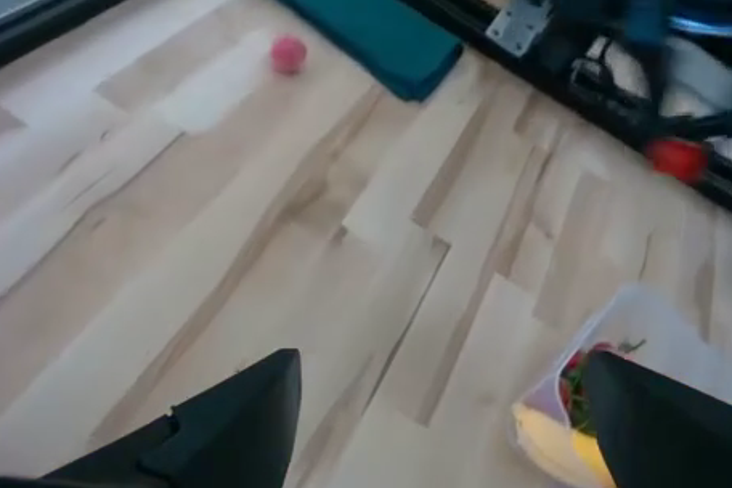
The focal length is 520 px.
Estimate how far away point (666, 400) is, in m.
0.080
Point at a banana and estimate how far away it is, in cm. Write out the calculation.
Location: (577, 467)
Opposite edges: (549, 475), (572, 431)
Apparent size = √((572 − 549)² + (475 − 431)²) = 50 px
Real size ≈ 3.4 cm
Depth = focal length × real size ÷ apparent size = 520 × 3.4 ÷ 50 = 35.4 cm
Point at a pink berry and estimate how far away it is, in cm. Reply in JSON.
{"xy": [288, 45], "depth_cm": 46.5}
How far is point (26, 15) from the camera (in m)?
0.398
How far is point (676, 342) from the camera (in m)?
0.486
